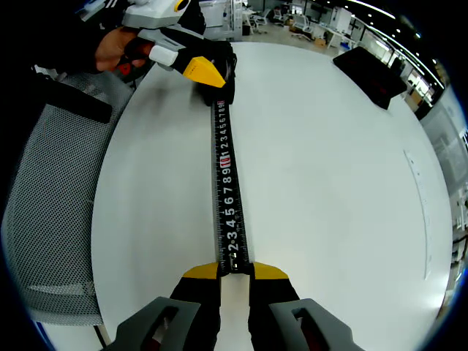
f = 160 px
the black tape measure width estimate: 0.9 in.
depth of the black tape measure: 4.4 in.
